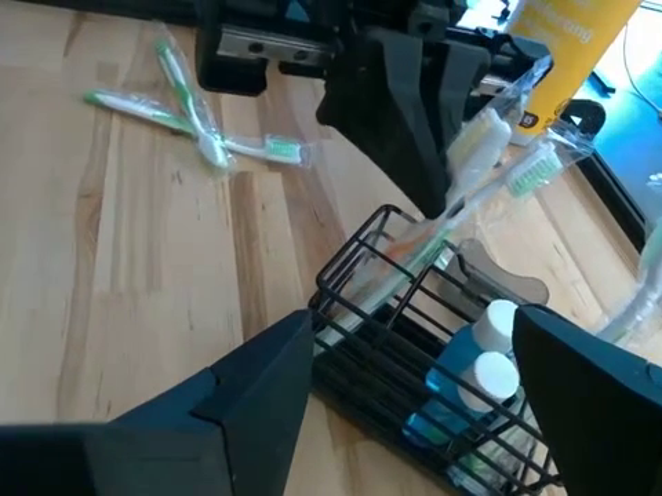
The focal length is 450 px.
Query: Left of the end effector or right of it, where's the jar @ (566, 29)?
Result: My answer: right.
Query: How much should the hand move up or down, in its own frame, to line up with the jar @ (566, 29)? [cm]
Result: You'd move 10 cm up.
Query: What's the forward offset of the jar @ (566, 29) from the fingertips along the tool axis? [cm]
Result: Close to 37 cm.
